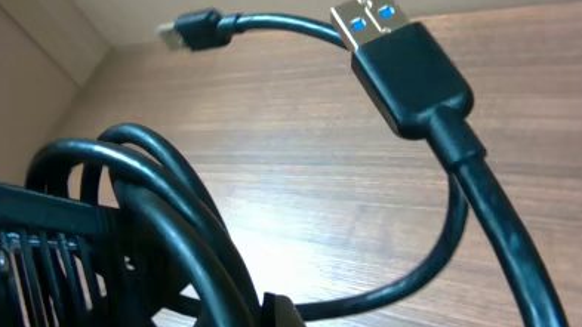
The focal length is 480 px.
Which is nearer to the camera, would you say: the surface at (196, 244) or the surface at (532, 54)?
the surface at (196, 244)

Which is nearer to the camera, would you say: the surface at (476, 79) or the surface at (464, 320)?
the surface at (464, 320)

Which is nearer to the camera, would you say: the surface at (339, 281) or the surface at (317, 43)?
the surface at (339, 281)

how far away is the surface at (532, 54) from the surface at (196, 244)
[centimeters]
53 cm

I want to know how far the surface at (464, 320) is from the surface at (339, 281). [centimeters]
11 cm

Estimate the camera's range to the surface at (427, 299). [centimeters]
42 cm

